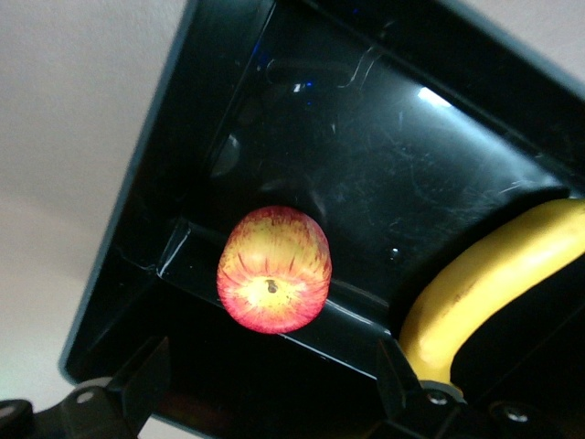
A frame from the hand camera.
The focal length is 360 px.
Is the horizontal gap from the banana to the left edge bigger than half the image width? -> Yes.
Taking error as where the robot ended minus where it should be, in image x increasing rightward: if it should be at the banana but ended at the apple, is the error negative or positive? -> Negative.
